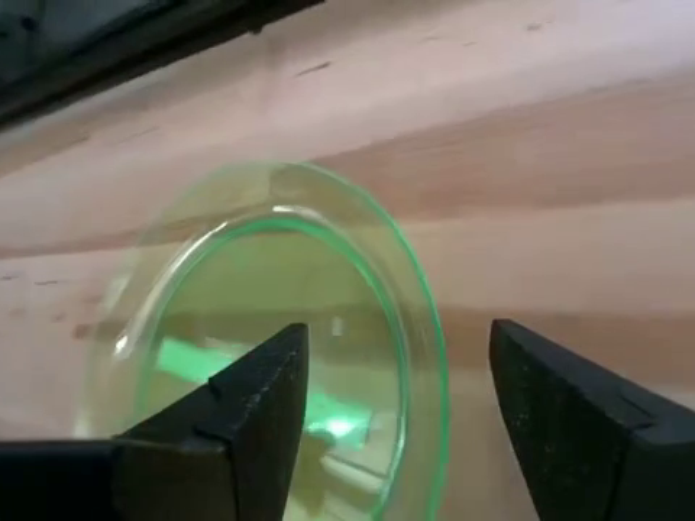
The image puts the surface at <646, 246> at a depth of 10.9 cm.
The image puts the surface at <36, 384> at a depth of 23.9 cm.
The image puts the surface at <542, 400> at a depth of 8.0 cm.
